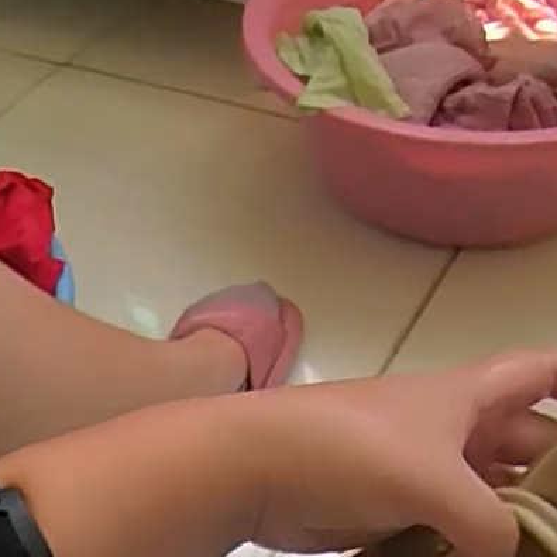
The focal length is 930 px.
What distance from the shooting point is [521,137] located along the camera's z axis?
2.390 ft

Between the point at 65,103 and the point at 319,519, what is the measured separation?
92.9cm

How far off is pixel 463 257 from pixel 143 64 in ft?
1.652

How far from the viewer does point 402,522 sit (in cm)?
29.8

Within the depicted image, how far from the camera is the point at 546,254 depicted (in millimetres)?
905

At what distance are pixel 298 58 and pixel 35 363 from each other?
1.397ft

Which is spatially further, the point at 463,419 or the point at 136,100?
the point at 136,100

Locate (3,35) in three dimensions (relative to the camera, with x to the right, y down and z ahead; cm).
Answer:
(-36.1, -31.8, 126.5)

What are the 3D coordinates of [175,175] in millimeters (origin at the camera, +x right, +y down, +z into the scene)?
(-114, -114, 1050)

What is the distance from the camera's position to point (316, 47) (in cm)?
79.9

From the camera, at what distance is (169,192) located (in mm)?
1033

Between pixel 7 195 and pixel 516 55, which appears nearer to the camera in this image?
pixel 7 195

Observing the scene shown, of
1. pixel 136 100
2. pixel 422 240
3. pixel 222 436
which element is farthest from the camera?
pixel 136 100

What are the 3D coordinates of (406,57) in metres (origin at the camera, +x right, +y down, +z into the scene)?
(0.110, -0.189, 0.795)

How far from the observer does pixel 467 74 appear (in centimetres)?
79.2

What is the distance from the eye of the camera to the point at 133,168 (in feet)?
3.495

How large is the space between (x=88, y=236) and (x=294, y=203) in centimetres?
22.5

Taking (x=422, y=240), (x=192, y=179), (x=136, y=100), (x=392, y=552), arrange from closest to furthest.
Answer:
(x=392, y=552)
(x=422, y=240)
(x=192, y=179)
(x=136, y=100)

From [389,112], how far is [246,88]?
0.351 m

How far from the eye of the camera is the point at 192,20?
114.4 cm

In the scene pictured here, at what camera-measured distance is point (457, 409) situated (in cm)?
32.1

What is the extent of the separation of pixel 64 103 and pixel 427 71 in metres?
0.524

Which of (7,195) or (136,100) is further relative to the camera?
(136,100)
